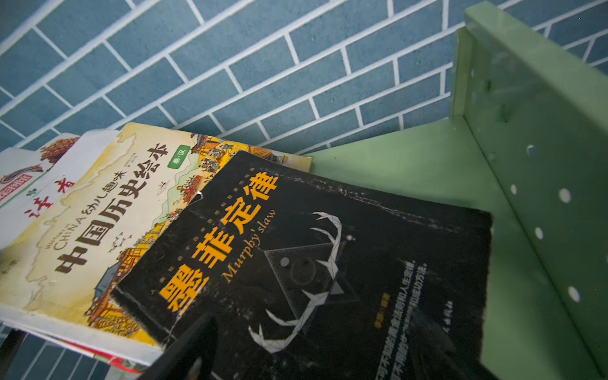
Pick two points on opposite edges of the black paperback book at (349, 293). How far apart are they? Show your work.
Actual size ≈ 21.3 cm
Edge pixels: (152, 245), (482, 327)
Size in the image = sqrt((482 - 152)^2 + (327 - 245)^2) = 340 px
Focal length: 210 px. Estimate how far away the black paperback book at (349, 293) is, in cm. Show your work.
Distance from the camera = focal length * actual size / size in the image = 210 * 21.3 / 340 = 13.2 cm
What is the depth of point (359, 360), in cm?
10.6
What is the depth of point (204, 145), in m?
0.247
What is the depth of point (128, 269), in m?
0.174
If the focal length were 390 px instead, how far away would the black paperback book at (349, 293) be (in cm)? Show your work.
Distance from the camera = focal length * actual size / size in the image = 390 * 21.3 / 340 = 24.4 cm
